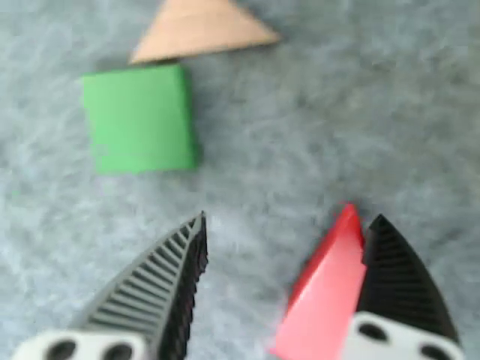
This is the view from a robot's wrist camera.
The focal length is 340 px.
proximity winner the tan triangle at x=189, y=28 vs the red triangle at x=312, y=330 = The tan triangle.
